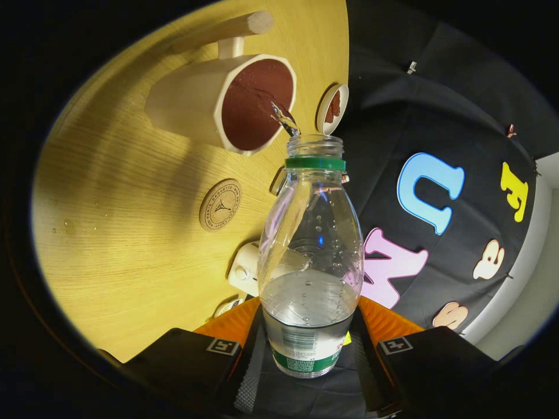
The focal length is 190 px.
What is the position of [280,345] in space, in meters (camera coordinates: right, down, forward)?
(-0.004, 0.103, 0.096)

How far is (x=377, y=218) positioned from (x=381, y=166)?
0.758 feet

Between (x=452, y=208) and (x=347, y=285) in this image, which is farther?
(x=452, y=208)

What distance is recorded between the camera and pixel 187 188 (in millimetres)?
230

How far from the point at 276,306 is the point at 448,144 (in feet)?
3.048

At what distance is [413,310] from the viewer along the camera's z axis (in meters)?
0.551

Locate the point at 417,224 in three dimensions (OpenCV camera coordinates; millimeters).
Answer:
(508, 59, 571)

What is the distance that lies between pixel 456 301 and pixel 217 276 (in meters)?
0.992

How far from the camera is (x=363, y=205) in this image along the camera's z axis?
0.639 meters

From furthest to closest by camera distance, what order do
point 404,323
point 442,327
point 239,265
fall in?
point 239,265 > point 404,323 > point 442,327

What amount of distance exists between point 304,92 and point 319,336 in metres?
0.493

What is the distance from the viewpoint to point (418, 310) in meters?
0.544

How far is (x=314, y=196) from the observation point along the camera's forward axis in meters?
0.090

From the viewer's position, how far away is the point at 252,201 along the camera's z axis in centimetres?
39.9

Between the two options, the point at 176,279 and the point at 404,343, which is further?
the point at 176,279

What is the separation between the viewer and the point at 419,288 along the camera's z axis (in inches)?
21.75

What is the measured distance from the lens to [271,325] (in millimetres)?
98
